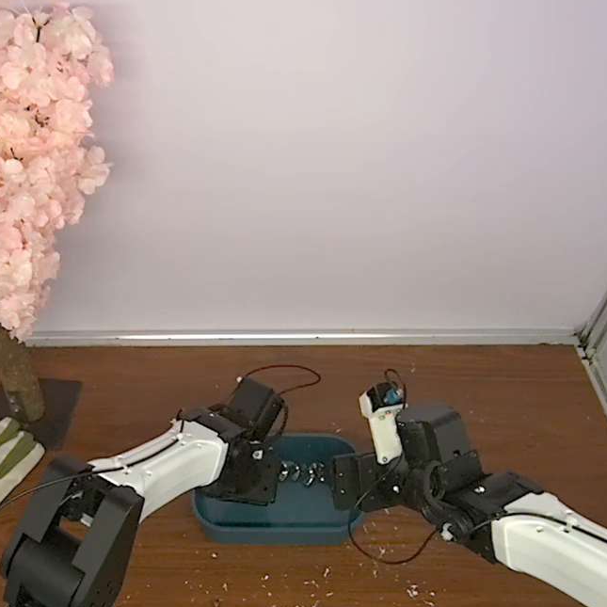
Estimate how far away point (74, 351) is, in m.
1.251
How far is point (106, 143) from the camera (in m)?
1.080
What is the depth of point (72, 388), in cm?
117.6
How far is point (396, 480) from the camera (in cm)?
76.2
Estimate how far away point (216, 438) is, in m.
0.737
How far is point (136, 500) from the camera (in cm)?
57.5
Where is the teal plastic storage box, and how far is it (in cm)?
(302, 461), 104.5 cm
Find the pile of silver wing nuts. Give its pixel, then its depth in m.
(305, 472), 1.043 m
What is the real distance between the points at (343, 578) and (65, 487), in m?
0.499
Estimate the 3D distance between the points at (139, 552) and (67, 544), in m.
0.394
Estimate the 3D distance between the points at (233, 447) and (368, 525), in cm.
33.7
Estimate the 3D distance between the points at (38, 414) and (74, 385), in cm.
9.2
